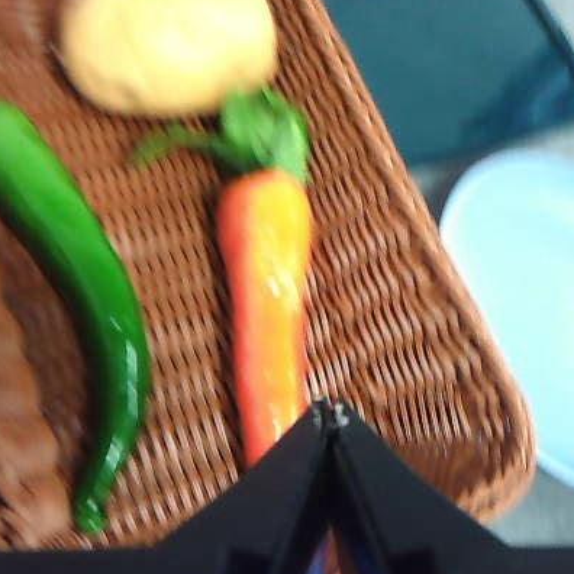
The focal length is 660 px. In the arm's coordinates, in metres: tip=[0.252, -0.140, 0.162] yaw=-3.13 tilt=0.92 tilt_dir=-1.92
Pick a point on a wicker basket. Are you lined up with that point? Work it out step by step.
Wicker basket: at (435, 303)
Going straight down, the gripper lands at: (168, 539)
Offset right in the picture ≈ 0.095 m
Offset up in the picture ≈ 0.094 m
Picture right, in the arm's axes = (cos(yaw), sin(yaw)) = (cos(-3.13), sin(-3.13)) = (-1.000, -0.012)
Picture up, in the arm's axes = (-sin(yaw), cos(yaw)) = (0.012, -1.000)
Move = offset right · picture right + offset up · picture up = 0.095 · (-1.000, -0.012) + 0.094 · (0.012, -1.000) = (-0.094, -0.095) m
Goal = tip + move = (0.252, -0.140) + (-0.094, -0.095) = (0.158, -0.235) m
Distance to move = √((-0.094)² + (-0.095)²) = 0.134 m
Lined up (within 0.02 m)? 0.134 ≥ 0.02, so no
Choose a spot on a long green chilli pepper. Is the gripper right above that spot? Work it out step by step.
Long green chilli pepper: at (60, 250)
Going straight down, the gripper lands at: (168, 539)
Offset right in the picture ≈ -0.056 m
Offset up in the picture ≈ 0.091 m
Picture right, in the arm's axes = (cos(yaw), sin(yaw)) = (cos(-3.13), sin(-3.13)) = (-1.000, -0.012)
Picture up, in the arm's axes = (-sin(yaw), cos(yaw)) = (0.012, -1.000)
Move = offset right · picture right + offset up · picture up = -0.056 · (-1.000, -0.012) + 0.091 · (0.012, -1.000) = (0.057, -0.090) m
Goal = tip + move = (0.252, -0.140) + (0.057, -0.090) = (0.309, -0.230) m
Distance to move = √(0.057² + (-0.090)²) = 0.107 m
Lined up (within 0.02 m)? 0.107 ≥ 0.02, so no
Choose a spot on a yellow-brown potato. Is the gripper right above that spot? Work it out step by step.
Yellow-brown potato: at (167, 34)
Going straight down, the gripper lands at: (168, 539)
Offset right in the picture ≈ -0.033 m
Offset up in the picture ≈ 0.178 m
Picture right, in the arm's axes = (cos(yaw), sin(yaw)) = (cos(-3.13), sin(-3.13)) = (-1.000, -0.012)
Picture up, in the arm's axes = (-sin(yaw), cos(yaw)) = (0.012, -1.000)
Move = offset right · picture right + offset up · picture up = -0.033 · (-1.000, -0.012) + 0.178 · (0.012, -1.000) = (0.035, -0.178) m
Goal = tip + move = (0.252, -0.140) + (0.035, -0.178) = (0.287, -0.318) m
Distance to move = √(0.035² + (-0.178)²) = 0.181 m
Lined up (within 0.02 m)? 0.181 ≥ 0.02, so no
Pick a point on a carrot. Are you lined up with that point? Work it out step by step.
Carrot: at (264, 309)
Going straight down, the gripper lands at: (168, 539)
Offset right in the picture ≈ 0.023 m
Offset up in the picture ≈ 0.084 m
Picture right, in the arm's axes = (cos(yaw), sin(yaw)) = (cos(-3.13), sin(-3.13)) = (-1.000, -0.012)
Picture up, in the arm's axes = (-sin(yaw), cos(yaw)) = (0.012, -1.000)
Move = offset right · picture right + offset up · picture up = 0.023 · (-1.000, -0.012) + 0.084 · (0.012, -1.000) = (-0.022, -0.084) m
Goal = tip + move = (0.252, -0.140) + (-0.022, -0.084) = (0.230, -0.224) m
Distance to move = √((-0.022)² + (-0.084)²) = 0.087 m
Lined up (within 0.02 m)? 0.087 ≥ 0.02, so no
